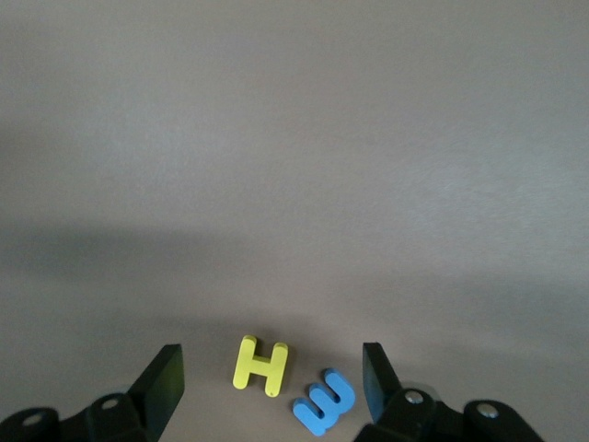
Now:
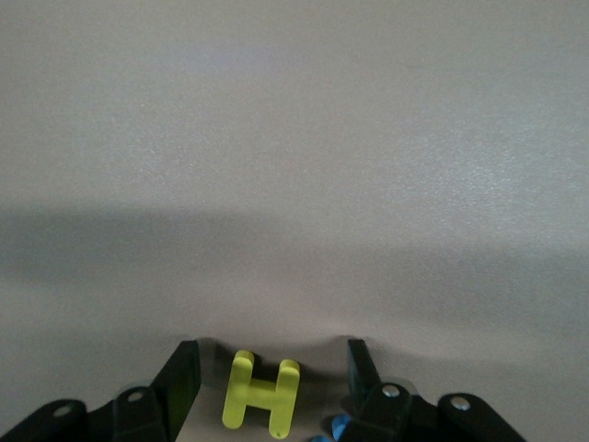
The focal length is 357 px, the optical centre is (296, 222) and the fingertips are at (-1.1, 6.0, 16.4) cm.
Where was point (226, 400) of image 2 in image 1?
[236, 368]
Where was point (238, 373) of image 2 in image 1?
[245, 350]
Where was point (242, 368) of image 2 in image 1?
[247, 347]
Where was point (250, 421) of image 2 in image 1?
[252, 383]
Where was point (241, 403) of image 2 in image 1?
[246, 371]
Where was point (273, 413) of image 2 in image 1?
[269, 379]
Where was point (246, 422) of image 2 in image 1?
[249, 384]
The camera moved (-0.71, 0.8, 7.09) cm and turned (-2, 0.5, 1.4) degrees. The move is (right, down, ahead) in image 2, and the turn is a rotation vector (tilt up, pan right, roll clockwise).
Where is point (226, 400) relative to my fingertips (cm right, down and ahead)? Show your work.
In image 1: (236, 368)
Lens distortion: small
Without the rotation = (236, 368) rotated by (2, -0.5, -1.4) degrees = (237, 355)
Disparity in y = 355 - 400 = -45 px
Pixels from centre = 355 - 222 = 133 px
Depth = (focal length * move down - pixels from centre * move ahead) / disparity = (357 * 0.8 - 133 * 7.09) / (-45) = (285.6 - 942.97) / (-45) = -657.37 / (-45) = 14.6 cm
Right of the camera = (x - centre x) * depth / focal length = (226 - 296) * 14.6 / 357 = -2.9 cm
Down from the camera = (y - centre y) * depth / focal length = (400 - 222) * 14.6 / 357 = 7.3 cm
Offset = (right, down, depth) - fingertips = (-2.9, 7.3, 14.6) - (-1.1, 6.0, 16.4) = (-1.8, 1.3, -1.8) cm
If I closed now, would that point be between the fingertips? maybe
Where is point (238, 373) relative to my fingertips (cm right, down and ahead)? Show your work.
In image 1: (245, 350)
Lens distortion: small
Without the rotation = (245, 350) rotated by (2, -0.5, -1.4) degrees = (245, 337)
Disparity in y = 337 - 373 = -36 px
Pixels from centre = 337 - 222 = 115 px
Depth = (focal length * move down - pixels from centre * move ahead) / disparity = (357 * 0.8 - 115 * 7.09) / (-36) = (285.6 - 815.35) / (-36) = -529.75 / (-36) = 14.7 cm
Right of the camera = (x - centre x) * depth / focal length = (238 - 296) * 14.7 / 357 = -2.4 cm
Down from the camera = (y - centre y) * depth / focal length = (373 - 222) * 14.7 / 357 = 6.2 cm
Offset = (right, down, depth) - fingertips = (-2.4, 6.2, 14.7) - (-1.1, 6.0, 16.4) = (-1.3, 0.2, -1.7) cm
If I closed now, would that point be between the fingertips? yes
